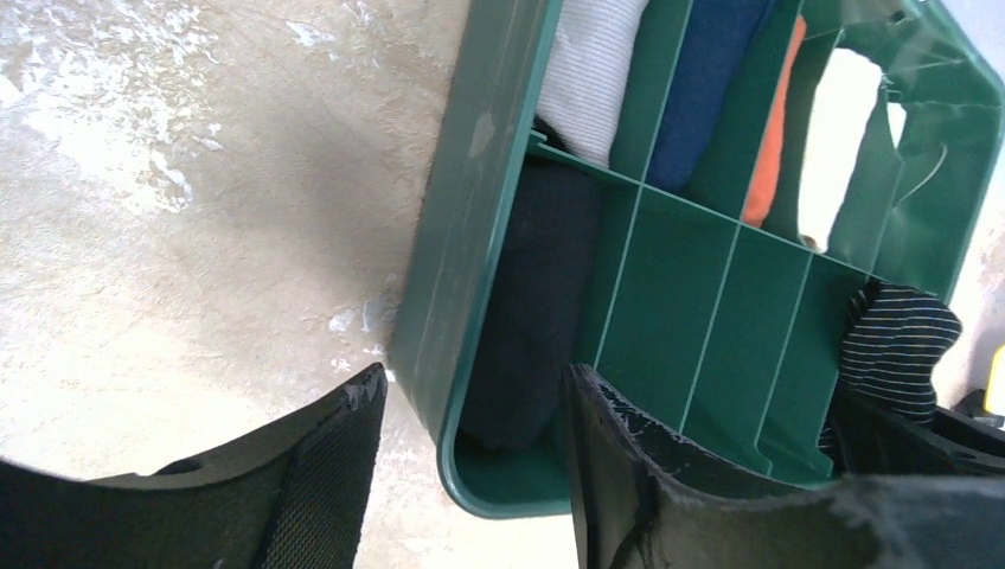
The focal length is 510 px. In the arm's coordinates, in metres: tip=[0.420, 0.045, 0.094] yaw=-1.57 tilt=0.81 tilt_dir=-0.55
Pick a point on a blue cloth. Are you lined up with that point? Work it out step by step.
Blue cloth: at (721, 44)
Where the gripper would land, going straight down: (413, 330)
Offset right in the image ≈ 0.114 m
Offset up in the image ≈ 0.112 m
Image right, in the arm's axes = (cos(yaw), sin(yaw)) = (cos(-1.57), sin(-1.57)) = (0.001, -1.000)
Image up, in the arm's axes = (-sin(yaw), cos(yaw)) = (1.000, 0.001)
Move = offset right * image right + offset up * image up = 0.114 * (0.001, -1.000) + 0.112 * (1.000, 0.001) = (0.112, -0.114) m
Goal = tip + move = (0.420, 0.045) + (0.112, -0.114) = (0.532, -0.069) m
Length of the move = sqrt(0.112^2 + (-0.114)^2) = 0.160 m
Lined up (within 0.02 m)? 0.160 >= 0.02, so no
